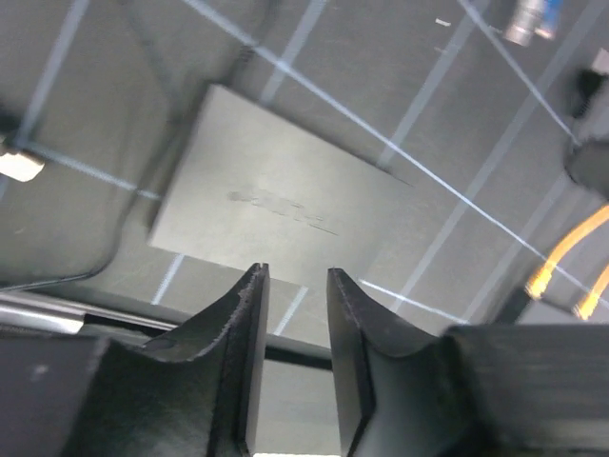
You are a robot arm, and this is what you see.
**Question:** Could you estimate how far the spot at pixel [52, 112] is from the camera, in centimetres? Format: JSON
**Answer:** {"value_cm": 19.2}

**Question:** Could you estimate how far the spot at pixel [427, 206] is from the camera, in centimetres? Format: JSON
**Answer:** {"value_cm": 32.2}

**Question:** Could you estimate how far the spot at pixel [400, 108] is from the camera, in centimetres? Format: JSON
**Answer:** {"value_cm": 27.3}

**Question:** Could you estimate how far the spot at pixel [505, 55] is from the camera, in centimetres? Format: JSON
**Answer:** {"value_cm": 29.2}

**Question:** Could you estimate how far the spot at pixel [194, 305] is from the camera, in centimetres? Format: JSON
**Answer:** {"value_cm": 27.0}

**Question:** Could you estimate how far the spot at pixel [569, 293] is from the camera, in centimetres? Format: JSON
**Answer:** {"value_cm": 48.2}

